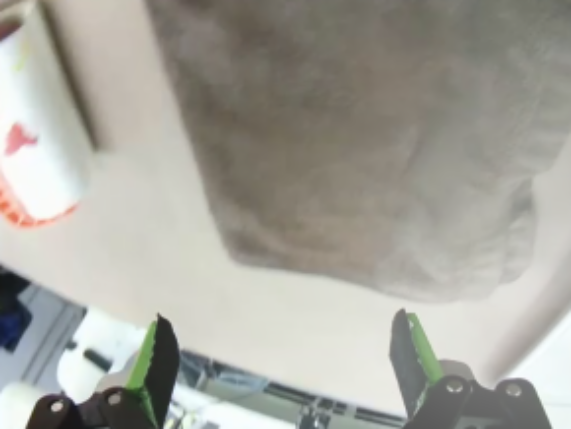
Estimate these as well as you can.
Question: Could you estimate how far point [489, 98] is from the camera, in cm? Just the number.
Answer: 11.3

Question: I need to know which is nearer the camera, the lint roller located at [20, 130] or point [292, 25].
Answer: point [292, 25]

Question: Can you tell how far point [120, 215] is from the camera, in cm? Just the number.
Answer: 29.0

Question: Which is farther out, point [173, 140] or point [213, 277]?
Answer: point [213, 277]

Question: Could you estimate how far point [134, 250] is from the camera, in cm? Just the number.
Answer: 32.6

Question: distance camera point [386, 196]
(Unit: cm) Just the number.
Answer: 17.2

